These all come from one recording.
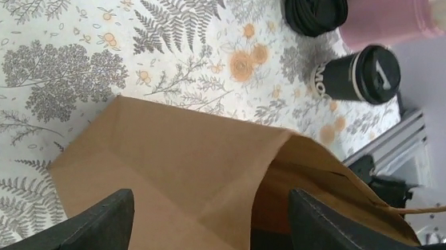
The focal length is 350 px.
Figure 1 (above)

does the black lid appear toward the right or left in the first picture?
Right.
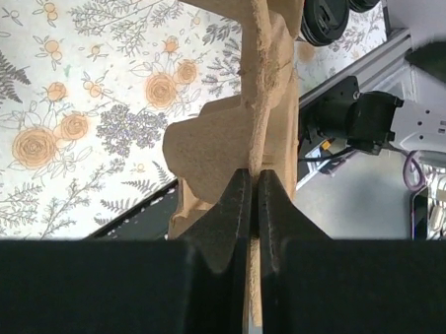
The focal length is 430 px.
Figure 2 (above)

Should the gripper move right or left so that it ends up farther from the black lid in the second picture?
Left.
